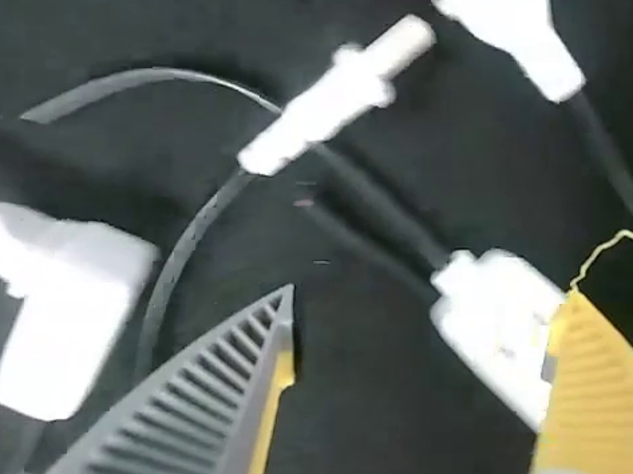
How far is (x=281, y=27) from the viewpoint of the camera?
0.15 m

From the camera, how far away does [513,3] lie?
0.458ft

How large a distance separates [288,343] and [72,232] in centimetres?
8.0

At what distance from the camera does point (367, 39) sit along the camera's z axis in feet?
0.48

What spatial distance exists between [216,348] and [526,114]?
9.9cm

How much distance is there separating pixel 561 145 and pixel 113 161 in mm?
117

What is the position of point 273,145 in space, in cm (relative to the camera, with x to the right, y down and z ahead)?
(-1.1, -2.4, 15.6)

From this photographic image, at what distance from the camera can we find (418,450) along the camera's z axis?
0.659ft

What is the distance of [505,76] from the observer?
0.490 ft

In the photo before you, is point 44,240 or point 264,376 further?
point 44,240

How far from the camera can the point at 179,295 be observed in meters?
0.18

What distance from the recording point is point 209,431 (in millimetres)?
91

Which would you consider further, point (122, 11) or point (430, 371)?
point (430, 371)

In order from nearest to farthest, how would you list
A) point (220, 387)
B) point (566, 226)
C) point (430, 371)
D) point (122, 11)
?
point (220, 387) → point (122, 11) → point (566, 226) → point (430, 371)

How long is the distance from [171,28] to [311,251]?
2.69 inches

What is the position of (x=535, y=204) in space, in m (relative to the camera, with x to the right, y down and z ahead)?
(0.059, -0.009, 0.164)

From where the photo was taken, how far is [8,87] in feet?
0.50

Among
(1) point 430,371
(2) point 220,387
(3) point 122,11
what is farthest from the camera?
(1) point 430,371

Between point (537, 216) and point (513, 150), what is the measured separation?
0.81 inches

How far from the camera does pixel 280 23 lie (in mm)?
146

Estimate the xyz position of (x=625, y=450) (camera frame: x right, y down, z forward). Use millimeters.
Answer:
(42, 29, 84)

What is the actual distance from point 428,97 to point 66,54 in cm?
9.0
